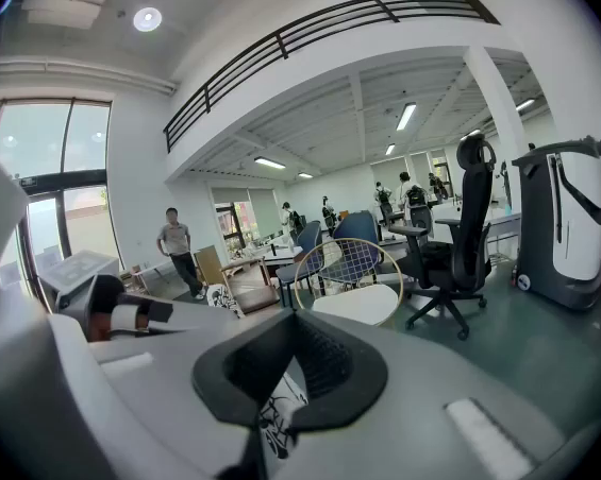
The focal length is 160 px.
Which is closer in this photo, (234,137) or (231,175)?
(234,137)

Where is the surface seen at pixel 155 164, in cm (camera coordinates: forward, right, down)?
(243.6, -300.5, -155.7)

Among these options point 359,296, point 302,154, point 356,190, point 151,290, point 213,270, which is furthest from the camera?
point 356,190

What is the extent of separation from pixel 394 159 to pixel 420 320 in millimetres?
5297

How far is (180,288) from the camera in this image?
8.301ft

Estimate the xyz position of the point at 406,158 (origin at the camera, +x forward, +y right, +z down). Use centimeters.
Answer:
(434.2, 348.1, -261.0)

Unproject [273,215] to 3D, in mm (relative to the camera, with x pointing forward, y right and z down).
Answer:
(6030, -1014, -955)

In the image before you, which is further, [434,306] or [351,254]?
[351,254]

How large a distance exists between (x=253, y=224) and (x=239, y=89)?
4.133m

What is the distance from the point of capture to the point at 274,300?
3.492ft

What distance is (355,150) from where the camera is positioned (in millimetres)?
4487

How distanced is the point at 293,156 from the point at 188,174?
2707 millimetres

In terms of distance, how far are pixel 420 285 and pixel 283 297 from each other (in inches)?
49.37

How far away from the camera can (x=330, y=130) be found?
296.0 centimetres

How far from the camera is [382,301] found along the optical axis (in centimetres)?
68.5

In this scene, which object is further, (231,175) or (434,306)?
(231,175)

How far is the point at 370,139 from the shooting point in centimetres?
383.2

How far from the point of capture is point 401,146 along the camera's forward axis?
14.007 ft

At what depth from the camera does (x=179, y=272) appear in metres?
2.079

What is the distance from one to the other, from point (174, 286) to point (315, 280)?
99.54 inches

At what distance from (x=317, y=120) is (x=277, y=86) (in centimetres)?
141.1

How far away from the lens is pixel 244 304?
1090 millimetres

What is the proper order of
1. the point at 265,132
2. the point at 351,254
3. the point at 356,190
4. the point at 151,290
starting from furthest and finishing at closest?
the point at 356,190 > the point at 265,132 > the point at 151,290 > the point at 351,254
